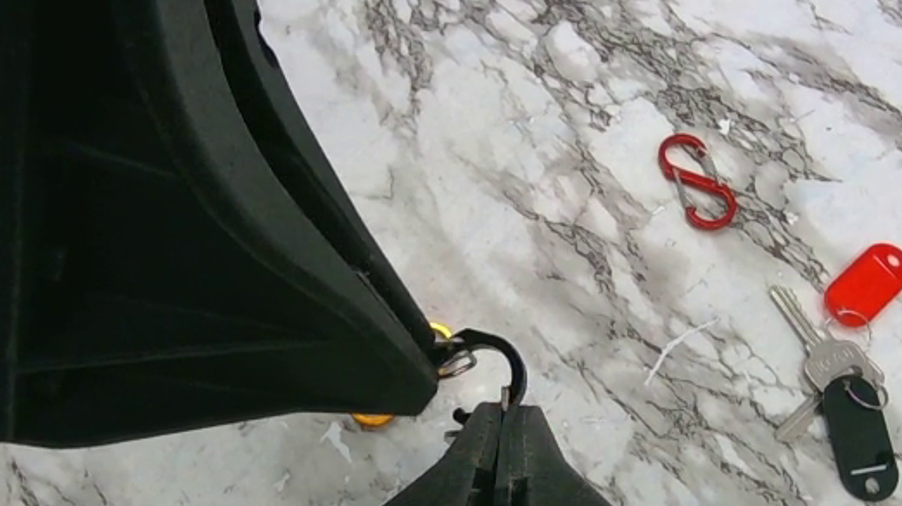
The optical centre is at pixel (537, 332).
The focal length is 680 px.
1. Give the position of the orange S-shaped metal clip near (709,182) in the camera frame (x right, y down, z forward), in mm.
76, -67, 300
